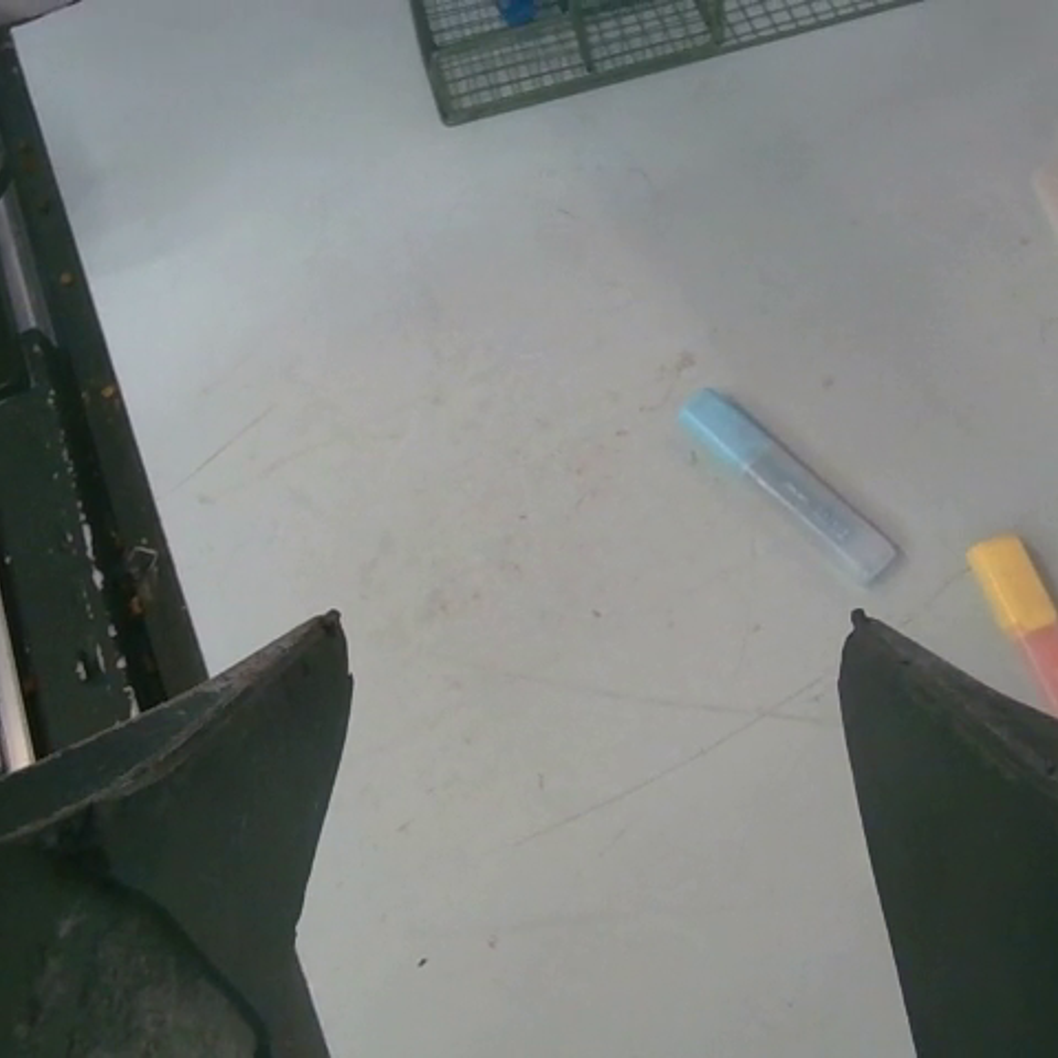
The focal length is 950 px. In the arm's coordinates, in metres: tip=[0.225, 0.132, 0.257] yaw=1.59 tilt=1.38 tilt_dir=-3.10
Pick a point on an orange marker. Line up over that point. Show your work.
Orange marker: at (1019, 600)
Where the gripper would land: (659, 872)
Error right in the picture ≈ 0.150 m
Error up in the picture ≈ 0.100 m
Picture right, in the arm's axes = (cos(yaw), sin(yaw)) = (cos(1.59), sin(1.59)) = (-0.019, 1.000)
Picture up, in the arm's axes = (-sin(yaw), cos(yaw)) = (-1.000, -0.019)
Move = error right * picture right + error up * picture up = 0.150 * (-0.019, 1.000) + 0.100 * (-1.000, -0.019) = (-0.103, 0.148) m
Target = tip + move = (0.225, 0.132) + (-0.103, 0.148) = (0.122, 0.280) m
Length of the move = sqrt((-0.103)^2 + 0.148^2) = 0.180 m
Lined up to begin with (within 0.02 m)? 0.180 >= 0.02, so no
